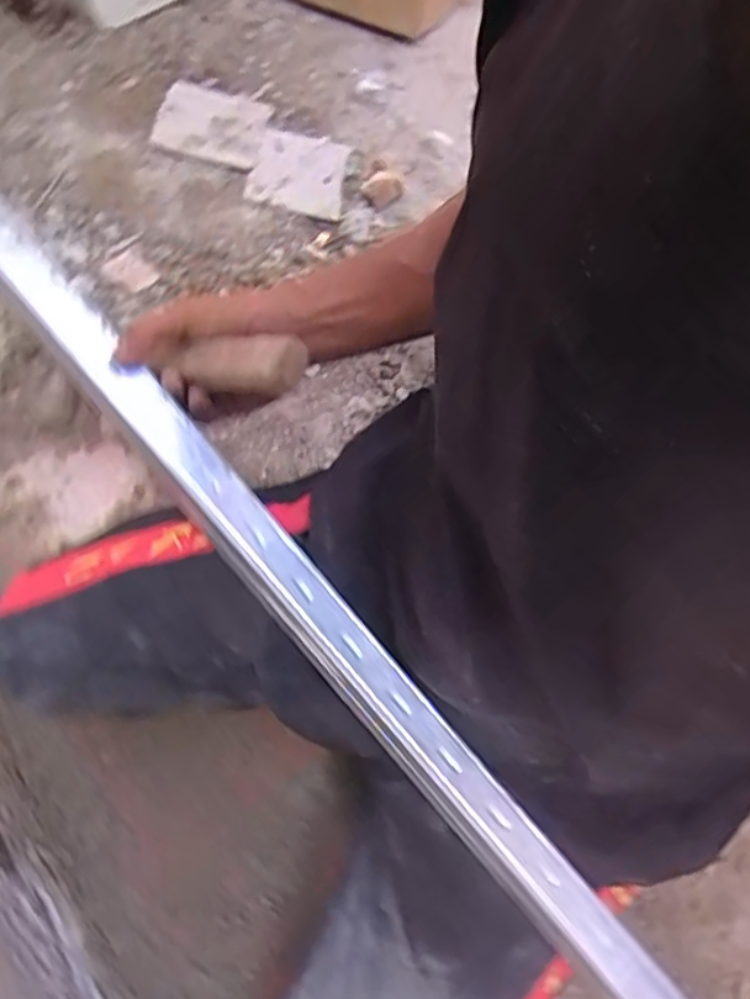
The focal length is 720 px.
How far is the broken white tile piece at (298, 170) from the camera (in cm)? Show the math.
Opposite edges: (246, 177), (342, 199)
Real size ≈ 16.3 cm
Size in pixels = √((342 - 246)² + (199 - 177)²) = 98 px
Distance from the camera = focal length × real size / size in pixels = 720 × 16.3 / 98 = 119.8 cm
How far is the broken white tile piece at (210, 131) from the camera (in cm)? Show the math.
Opposite edges: (157, 111), (263, 139)
Real size ≈ 18.3 cm
Size in pixels = √((263 - 157)² + (139 - 111)²) = 110 px
Distance from the camera = focal length × real size / size in pixels = 720 × 18.3 / 110 = 119.8 cm
